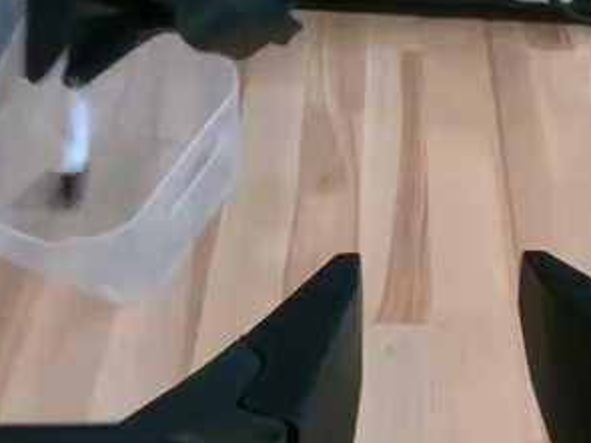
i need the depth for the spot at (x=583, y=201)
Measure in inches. 16 inches.
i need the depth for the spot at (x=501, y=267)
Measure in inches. 15 inches.
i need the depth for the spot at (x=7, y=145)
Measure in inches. 18 inches.
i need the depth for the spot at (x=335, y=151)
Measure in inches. 18 inches.
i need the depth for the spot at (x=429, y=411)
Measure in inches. 13 inches.
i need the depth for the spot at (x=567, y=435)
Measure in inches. 3 inches.
